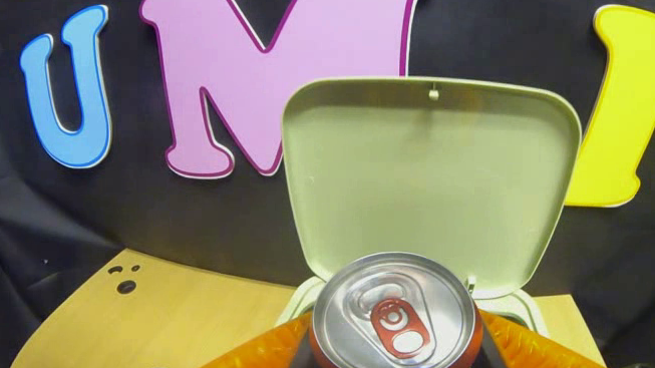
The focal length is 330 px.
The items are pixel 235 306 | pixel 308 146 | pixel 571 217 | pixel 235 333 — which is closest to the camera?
pixel 308 146

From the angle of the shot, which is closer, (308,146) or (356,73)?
(308,146)

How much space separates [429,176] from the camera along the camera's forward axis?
195mm

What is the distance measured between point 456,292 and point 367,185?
4.88 inches

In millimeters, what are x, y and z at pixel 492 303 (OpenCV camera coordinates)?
(125, 109, 216)

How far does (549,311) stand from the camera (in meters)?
0.449

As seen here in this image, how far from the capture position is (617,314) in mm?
414

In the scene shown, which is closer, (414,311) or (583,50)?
(414,311)

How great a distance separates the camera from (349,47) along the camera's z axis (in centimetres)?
28.8

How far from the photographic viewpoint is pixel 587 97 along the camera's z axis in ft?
0.804

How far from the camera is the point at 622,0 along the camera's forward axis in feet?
0.544

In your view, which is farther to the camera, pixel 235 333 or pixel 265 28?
pixel 235 333

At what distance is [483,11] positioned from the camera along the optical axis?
23.4 cm

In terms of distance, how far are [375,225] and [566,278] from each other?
16.82 inches

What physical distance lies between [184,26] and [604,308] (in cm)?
87.2

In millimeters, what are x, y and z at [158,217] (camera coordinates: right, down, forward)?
(-312, 67, 531)

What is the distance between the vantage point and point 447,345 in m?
0.082

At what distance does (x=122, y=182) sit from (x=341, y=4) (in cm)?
48.0

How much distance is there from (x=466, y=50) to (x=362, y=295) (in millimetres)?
272

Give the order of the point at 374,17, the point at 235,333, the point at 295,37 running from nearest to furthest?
the point at 374,17, the point at 295,37, the point at 235,333

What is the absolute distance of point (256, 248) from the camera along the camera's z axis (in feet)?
1.690

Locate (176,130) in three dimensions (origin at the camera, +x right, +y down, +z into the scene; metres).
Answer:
(-0.205, -0.077, 0.393)

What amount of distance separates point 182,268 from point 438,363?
29.68 inches
